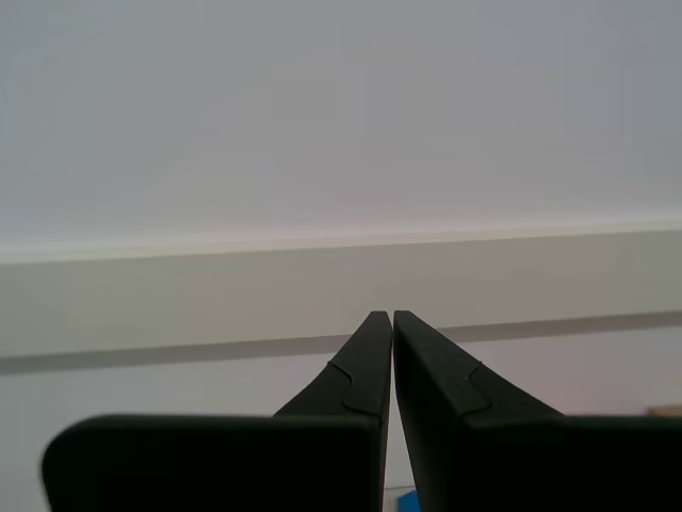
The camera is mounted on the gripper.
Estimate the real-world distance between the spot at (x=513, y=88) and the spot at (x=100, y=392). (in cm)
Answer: 52.8 centimeters or so.
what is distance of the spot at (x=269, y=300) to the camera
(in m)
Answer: About 0.436 meters.
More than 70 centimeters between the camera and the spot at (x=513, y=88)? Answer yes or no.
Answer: No.
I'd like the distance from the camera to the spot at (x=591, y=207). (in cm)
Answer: That's 44.6 centimeters.
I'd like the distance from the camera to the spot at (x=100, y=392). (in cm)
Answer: Somewhere near 45.0 centimeters.
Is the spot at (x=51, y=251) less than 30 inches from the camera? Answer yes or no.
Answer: Yes.
